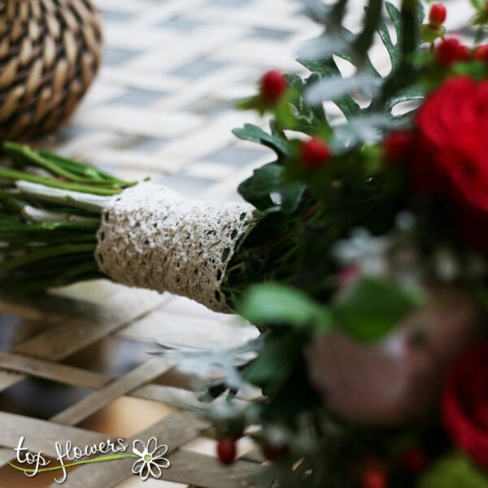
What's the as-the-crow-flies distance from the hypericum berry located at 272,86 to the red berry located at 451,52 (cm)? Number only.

6.8

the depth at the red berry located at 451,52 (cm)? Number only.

52.4

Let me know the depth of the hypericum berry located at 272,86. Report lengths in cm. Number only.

51.9

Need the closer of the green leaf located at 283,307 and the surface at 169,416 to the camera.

green leaf located at 283,307

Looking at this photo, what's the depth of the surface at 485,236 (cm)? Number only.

48.3

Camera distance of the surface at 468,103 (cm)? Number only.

48.8

